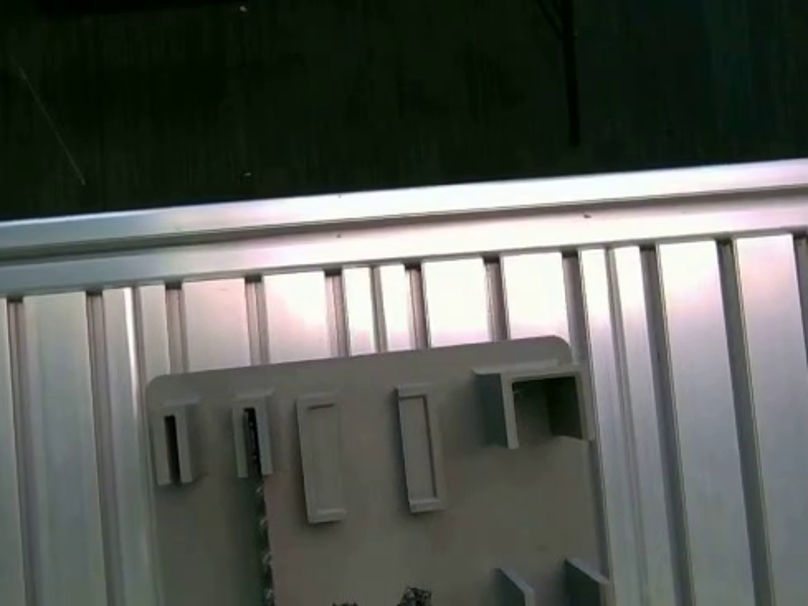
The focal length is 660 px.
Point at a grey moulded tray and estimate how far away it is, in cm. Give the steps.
Pixel: (432, 468)
Endpoints: (163, 553), (595, 509)
Apparent span = √((595 - 163)² + (553 - 509)²) = 434 px
Real span ≈ 20.9 cm
Distance from the camera = focal length × real span / apparent span = 660 × 20.9 / 434 = 31.8 cm
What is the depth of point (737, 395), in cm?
32.8
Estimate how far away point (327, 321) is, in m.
0.325
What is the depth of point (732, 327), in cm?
32.9
